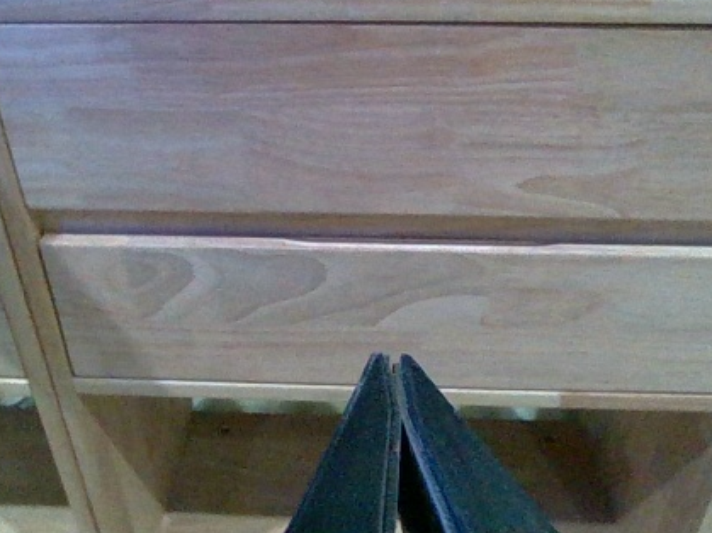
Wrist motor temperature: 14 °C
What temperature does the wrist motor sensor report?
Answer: 14 °C
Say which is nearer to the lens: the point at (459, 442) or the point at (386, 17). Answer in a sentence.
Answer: Measured from the camera, the closer of the point at (459, 442) and the point at (386, 17) is the point at (459, 442).
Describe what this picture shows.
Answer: A dark, pointed gripper reaches up from the bottom of the view in front of a pale wooden unit with wide flat panels and open space below them.
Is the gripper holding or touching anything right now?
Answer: No, the gripper doesn't appear to be holding or touching anything.
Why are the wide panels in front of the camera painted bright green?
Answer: They aren't green; the panels are pale wood with visible grain.
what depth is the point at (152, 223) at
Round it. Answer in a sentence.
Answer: The point at (152, 223) lies at roughly 49 centimetres from the camera.
